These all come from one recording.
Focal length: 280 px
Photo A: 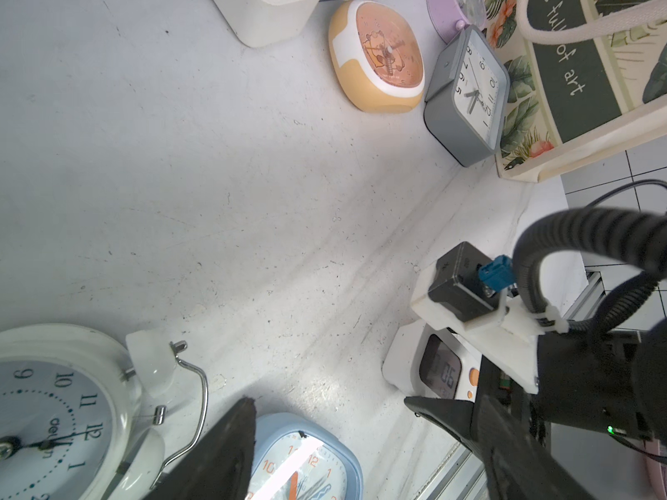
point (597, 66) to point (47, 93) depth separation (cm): 11
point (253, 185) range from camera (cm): 22
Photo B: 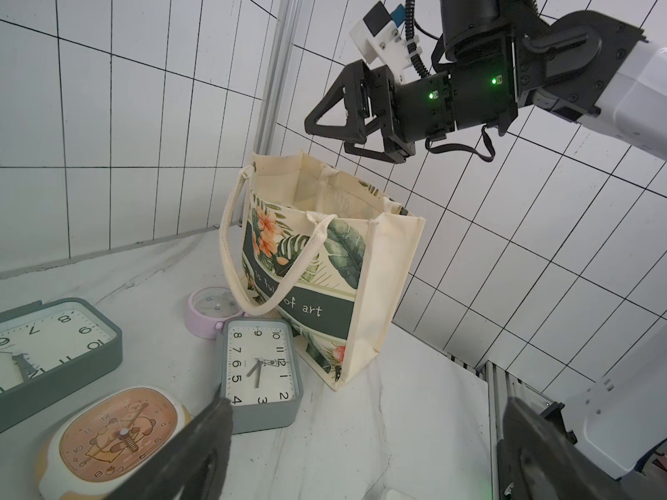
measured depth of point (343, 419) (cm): 39
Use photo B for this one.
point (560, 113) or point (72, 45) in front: point (560, 113)
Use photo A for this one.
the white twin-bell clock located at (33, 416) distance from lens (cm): 12
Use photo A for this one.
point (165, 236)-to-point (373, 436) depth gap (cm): 5
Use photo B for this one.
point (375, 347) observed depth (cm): 49
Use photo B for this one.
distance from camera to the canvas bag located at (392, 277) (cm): 41
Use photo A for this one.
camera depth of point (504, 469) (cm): 7
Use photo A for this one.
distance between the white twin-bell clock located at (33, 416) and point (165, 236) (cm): 10
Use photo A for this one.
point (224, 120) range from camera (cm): 22
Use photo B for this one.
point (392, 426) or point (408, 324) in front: point (392, 426)
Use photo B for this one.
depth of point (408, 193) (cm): 61
